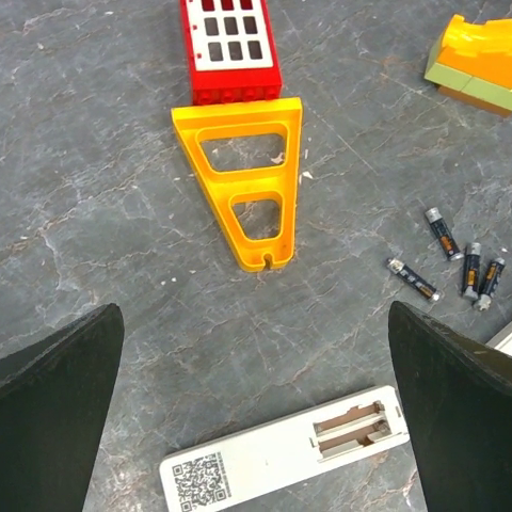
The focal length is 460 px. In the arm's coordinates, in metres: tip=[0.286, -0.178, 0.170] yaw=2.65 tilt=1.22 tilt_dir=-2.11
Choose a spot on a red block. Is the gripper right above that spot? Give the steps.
Red block: at (228, 42)
Spot straight below the gripper: (226, 366)
Gap right in the picture ~ -0.005 m
Gap up in the picture ~ 0.221 m
Picture right, in the arm's axes = (cos(yaw), sin(yaw)) = (cos(2.65), sin(2.65)) = (-0.882, 0.472)
Picture up, in the arm's axes = (-sin(yaw), cos(yaw)) = (-0.472, -0.882)
Move = gap right * picture right + gap up * picture up = -0.005 * (-0.882, 0.472) + 0.221 * (-0.472, -0.882) = (-0.100, -0.197) m
Target = tip + move = (0.286, -0.178) + (-0.100, -0.197) = (0.186, -0.375) m
Length of the move = sqrt((-0.100)**2 + (-0.197)**2) = 0.221 m
Lined up (within 0.02 m)? 0.221 >= 0.02, so no
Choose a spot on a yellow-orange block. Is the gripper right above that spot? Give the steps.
Yellow-orange block: at (490, 50)
Spot straight below the gripper: (226, 366)
Gap right in the picture ~ 0.183 m
Gap up in the picture ~ 0.217 m
Picture right, in the arm's axes = (cos(yaw), sin(yaw)) = (cos(2.65), sin(2.65)) = (-0.882, 0.472)
Picture up, in the arm's axes = (-sin(yaw), cos(yaw)) = (-0.472, -0.882)
Move = gap right * picture right + gap up * picture up = 0.183 * (-0.882, 0.472) + 0.217 * (-0.472, -0.882) = (-0.264, -0.105) m
Target = tip + move = (0.286, -0.178) + (-0.264, -0.105) = (0.022, -0.283) m
Length of the move = sqrt((-0.264)**2 + (-0.105)**2) = 0.284 m
Lined up (within 0.02 m)? 0.284 >= 0.02, so no
